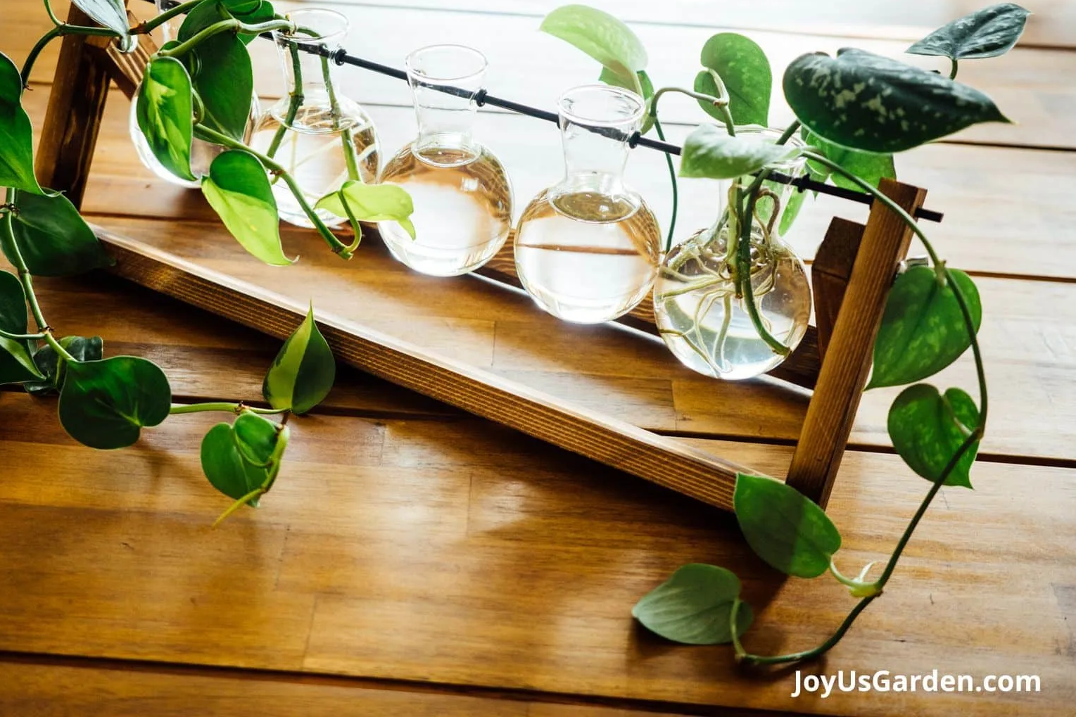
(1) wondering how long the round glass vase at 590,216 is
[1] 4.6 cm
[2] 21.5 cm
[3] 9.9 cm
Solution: 3
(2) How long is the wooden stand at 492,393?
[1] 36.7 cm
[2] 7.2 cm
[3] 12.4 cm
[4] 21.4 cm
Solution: 1
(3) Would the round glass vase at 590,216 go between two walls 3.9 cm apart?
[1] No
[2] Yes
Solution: 1
